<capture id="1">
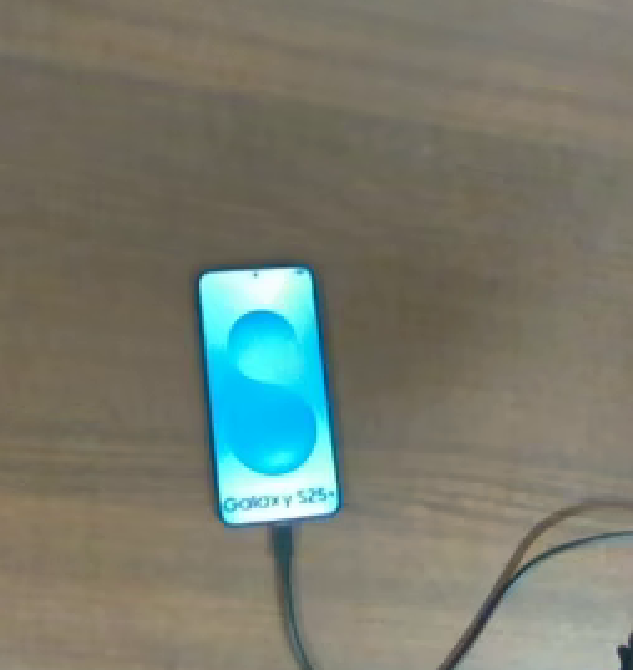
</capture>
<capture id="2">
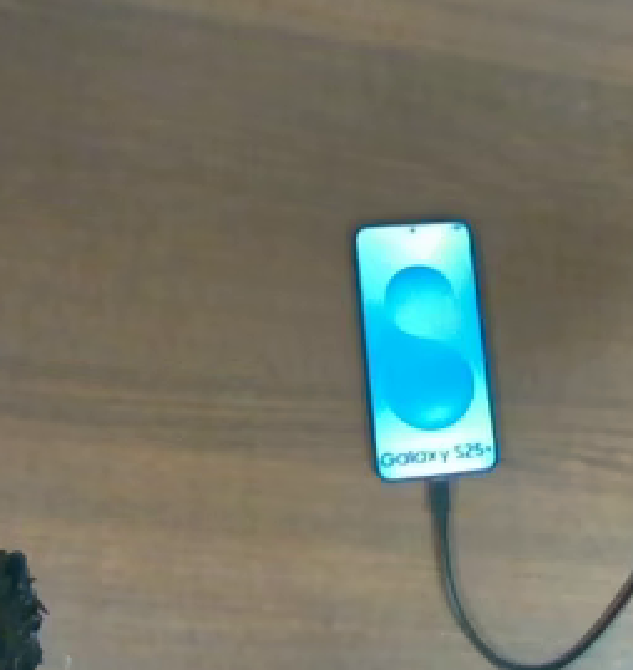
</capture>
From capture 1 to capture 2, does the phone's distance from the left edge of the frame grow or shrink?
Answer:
grow
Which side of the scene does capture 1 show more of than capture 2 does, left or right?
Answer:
right
